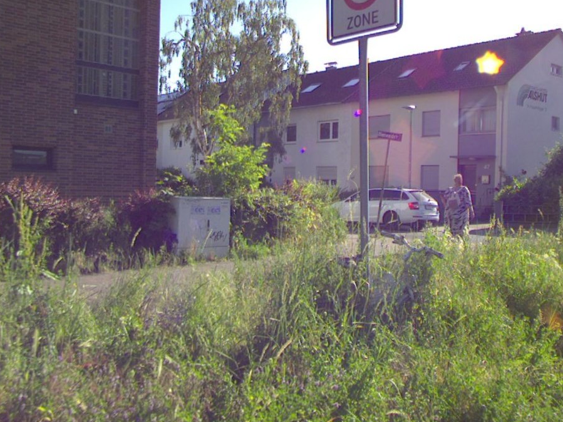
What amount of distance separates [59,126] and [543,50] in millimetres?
26353

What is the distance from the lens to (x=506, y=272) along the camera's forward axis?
20.1 feet

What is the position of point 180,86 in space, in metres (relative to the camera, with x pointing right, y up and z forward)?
(-5.85, 6.90, 35.19)

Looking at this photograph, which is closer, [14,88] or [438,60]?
[14,88]

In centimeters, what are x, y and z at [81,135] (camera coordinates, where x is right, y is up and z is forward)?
(-446, 162, 1356)

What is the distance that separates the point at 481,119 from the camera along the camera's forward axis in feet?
102

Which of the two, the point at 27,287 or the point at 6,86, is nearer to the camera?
the point at 27,287

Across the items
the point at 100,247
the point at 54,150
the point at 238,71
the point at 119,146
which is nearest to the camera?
the point at 100,247

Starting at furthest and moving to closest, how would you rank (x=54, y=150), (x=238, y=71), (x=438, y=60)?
(x=438, y=60), (x=238, y=71), (x=54, y=150)

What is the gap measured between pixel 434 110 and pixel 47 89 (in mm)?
23907

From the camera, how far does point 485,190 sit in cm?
3087

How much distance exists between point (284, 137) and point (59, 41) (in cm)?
2873

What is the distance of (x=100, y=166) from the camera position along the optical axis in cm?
1393

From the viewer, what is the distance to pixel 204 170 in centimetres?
1161

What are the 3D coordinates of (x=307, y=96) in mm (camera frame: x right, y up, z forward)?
(1598, 7117, 40051)

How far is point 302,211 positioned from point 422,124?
21.9 meters

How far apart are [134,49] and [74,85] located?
6.54 feet

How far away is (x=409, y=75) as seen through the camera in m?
35.4

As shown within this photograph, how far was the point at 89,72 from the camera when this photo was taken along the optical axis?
13757 mm

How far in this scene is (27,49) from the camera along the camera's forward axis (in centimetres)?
1256

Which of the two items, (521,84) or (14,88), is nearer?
(14,88)

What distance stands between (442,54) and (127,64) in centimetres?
2626

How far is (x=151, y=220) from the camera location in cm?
1017
